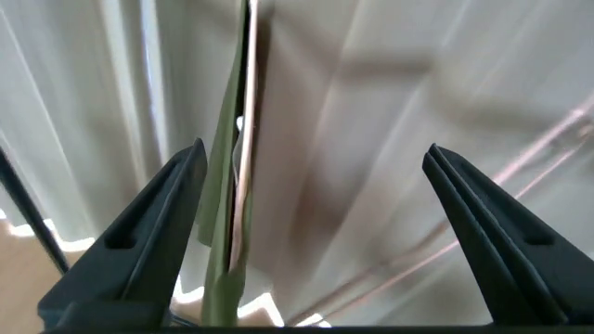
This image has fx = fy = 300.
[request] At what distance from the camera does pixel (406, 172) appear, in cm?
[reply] 45.9 cm
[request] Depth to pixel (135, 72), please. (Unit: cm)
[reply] 40.9 cm
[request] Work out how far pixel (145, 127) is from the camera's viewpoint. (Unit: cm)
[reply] 48.1 cm
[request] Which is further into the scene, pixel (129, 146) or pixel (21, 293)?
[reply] pixel (21, 293)
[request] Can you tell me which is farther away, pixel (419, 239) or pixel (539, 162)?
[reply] pixel (419, 239)
